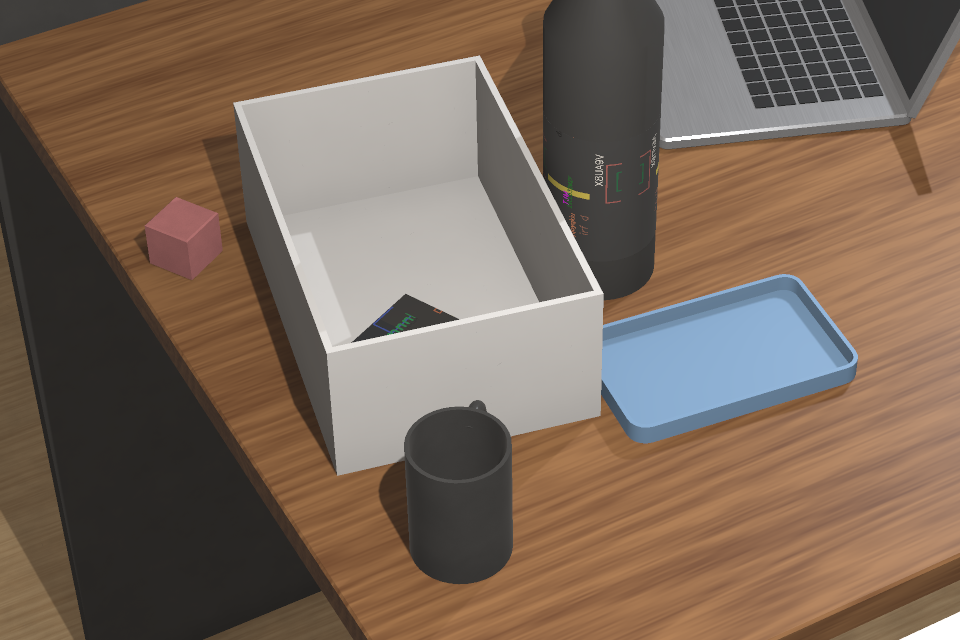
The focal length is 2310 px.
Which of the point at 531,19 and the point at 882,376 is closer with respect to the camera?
the point at 882,376

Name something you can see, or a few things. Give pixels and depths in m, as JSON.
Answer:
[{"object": "mug", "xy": [459, 512], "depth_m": 1.532}, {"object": "block", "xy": [183, 238], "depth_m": 1.794}]

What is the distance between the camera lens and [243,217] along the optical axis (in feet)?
6.156

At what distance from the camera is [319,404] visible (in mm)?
1670

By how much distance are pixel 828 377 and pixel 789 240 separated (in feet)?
0.566

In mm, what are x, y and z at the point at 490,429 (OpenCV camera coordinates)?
(7, 74, 1565)

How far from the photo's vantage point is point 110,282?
2290 mm

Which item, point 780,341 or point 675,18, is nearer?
point 780,341

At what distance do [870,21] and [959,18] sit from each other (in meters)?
0.156

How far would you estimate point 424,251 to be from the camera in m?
1.836

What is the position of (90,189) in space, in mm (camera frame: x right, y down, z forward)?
(-322, -108, 1907)

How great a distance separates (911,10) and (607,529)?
606 millimetres

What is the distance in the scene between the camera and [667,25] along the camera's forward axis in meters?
2.045

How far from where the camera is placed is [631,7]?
64.34 inches

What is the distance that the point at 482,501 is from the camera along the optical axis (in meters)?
1.530

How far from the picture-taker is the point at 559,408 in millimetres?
1681

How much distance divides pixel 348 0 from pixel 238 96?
169 mm

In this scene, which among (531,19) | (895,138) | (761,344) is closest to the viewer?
(761,344)
